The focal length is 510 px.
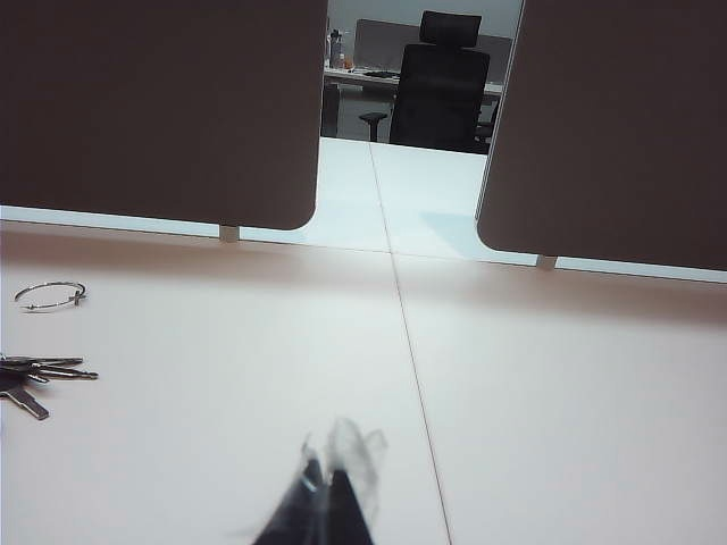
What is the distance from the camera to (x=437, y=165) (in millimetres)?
1149

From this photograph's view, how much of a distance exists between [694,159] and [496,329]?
322mm

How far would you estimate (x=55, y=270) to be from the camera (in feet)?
1.691

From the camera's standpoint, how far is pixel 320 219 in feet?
2.424

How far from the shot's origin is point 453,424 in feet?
1.223

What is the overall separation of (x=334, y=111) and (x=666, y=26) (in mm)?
3226

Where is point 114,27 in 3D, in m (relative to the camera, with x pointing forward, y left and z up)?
(0.501, 0.251, 0.238)

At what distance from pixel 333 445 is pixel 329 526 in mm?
61

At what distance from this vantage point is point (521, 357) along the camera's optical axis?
0.465 m

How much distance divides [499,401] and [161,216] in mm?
425

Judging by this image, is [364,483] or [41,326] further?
[41,326]

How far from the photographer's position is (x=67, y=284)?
49.4cm

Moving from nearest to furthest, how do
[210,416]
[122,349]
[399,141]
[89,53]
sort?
[210,416] < [122,349] < [89,53] < [399,141]

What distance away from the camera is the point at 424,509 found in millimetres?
304

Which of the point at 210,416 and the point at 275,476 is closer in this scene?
the point at 275,476

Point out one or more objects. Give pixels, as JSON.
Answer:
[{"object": "thin wire ring", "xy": [51, 295]}]

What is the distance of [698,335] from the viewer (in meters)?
0.541

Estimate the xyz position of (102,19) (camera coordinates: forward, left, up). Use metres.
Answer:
(0.496, 0.259, 0.244)
